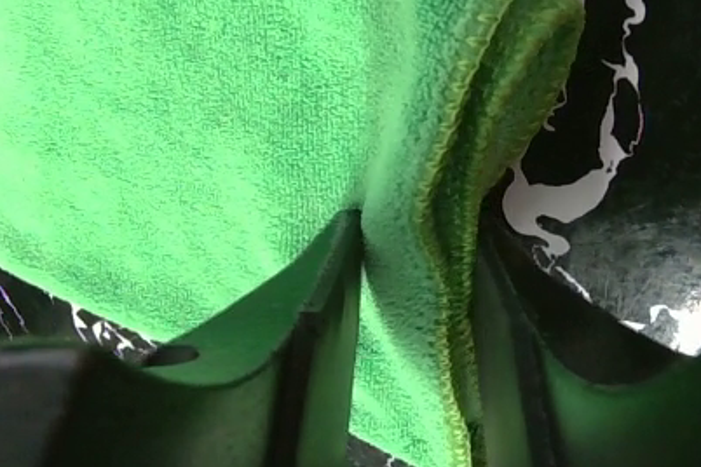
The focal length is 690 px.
<question>From the fingertips, how far forward (along the gripper axis) is the green towel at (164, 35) in centimetres? Digits only.</question>
<answer>2.8</answer>
<question>Is the green towel rightward of where the gripper currently is?</question>
<answer>No</answer>
